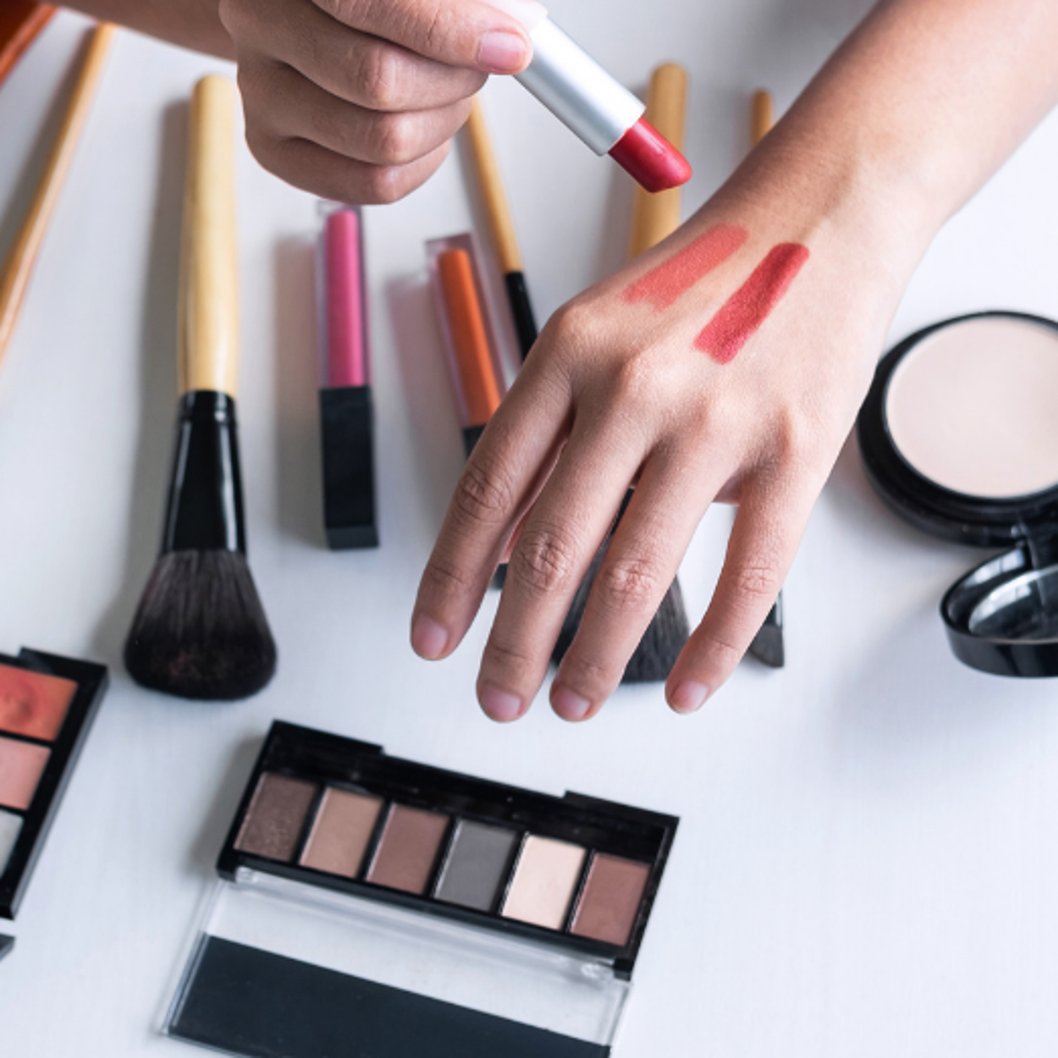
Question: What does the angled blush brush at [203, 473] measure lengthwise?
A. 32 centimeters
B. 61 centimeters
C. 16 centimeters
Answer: C

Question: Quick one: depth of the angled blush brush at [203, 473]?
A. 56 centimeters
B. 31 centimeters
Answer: A

